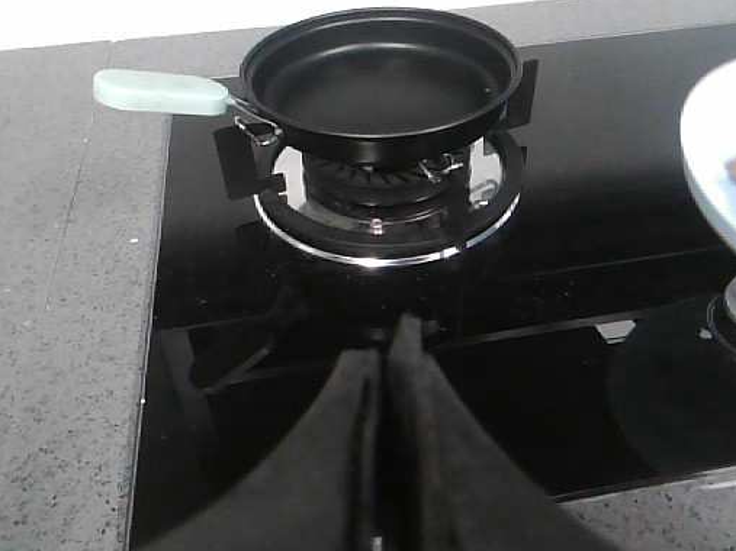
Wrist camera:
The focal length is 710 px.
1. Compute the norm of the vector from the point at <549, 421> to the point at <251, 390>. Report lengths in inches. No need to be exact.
6 inches
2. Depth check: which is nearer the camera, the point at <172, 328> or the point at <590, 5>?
The point at <172, 328>
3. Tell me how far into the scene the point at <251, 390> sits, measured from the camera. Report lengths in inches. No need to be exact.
14 inches
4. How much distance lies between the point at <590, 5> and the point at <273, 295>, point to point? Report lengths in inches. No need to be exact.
19 inches
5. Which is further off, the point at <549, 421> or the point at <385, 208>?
The point at <385, 208>
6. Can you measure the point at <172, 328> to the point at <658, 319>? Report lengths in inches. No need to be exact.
10 inches
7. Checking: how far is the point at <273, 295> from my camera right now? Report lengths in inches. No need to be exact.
16 inches
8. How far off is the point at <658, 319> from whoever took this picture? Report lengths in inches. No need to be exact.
15 inches
